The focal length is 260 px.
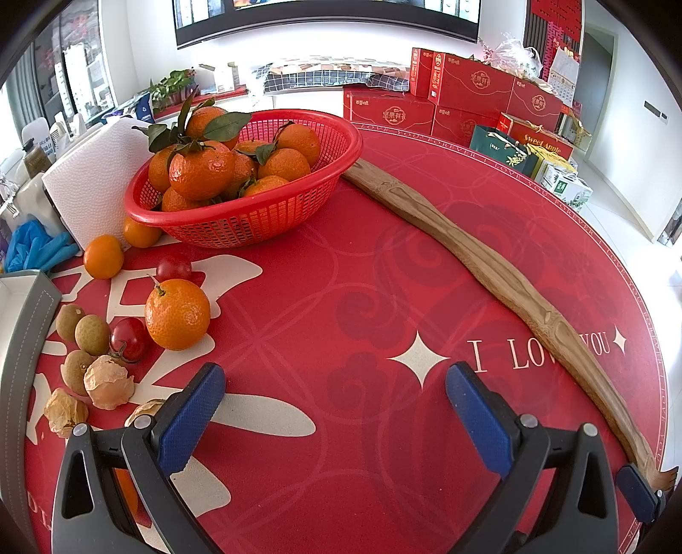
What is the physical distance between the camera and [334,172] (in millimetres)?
121

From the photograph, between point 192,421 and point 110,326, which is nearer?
point 192,421

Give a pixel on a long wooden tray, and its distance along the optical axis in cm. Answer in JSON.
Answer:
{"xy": [490, 264], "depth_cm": 14.0}

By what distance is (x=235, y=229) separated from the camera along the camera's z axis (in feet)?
0.413

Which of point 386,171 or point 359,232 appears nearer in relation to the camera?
point 359,232

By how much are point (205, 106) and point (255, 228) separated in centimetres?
10.6

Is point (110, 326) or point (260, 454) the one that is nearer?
point (260, 454)

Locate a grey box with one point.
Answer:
(21,333)

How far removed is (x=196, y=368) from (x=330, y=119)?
0.196 m

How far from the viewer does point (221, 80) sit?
1.067m

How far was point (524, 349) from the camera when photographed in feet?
0.379

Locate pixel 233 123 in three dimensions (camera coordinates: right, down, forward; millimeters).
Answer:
(-65, -108, 135)

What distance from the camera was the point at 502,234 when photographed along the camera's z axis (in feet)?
0.558

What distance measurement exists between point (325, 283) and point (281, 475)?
3.88 inches

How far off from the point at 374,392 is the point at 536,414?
90mm

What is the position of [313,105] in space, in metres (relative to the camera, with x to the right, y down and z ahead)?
(-0.109, -0.973, 1.124)

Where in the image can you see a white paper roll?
(92, 179)

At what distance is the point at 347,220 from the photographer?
173 millimetres

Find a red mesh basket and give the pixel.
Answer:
(273, 213)

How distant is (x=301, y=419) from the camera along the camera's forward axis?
0.330 feet

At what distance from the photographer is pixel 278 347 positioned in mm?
120
